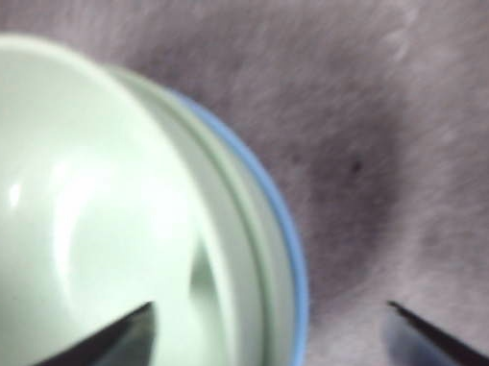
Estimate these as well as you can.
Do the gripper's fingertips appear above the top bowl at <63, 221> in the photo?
No.

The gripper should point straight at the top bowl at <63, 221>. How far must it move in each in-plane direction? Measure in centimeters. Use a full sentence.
Along its own axes, the gripper should go toward the top bowl at <63, 221> by 8cm to the left and 1cm up.

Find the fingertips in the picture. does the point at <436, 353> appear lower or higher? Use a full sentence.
The point at <436, 353> is lower in the picture.

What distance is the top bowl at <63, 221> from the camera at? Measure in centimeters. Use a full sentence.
Relative to the camera, the top bowl at <63, 221> sits at a depth of 17cm.

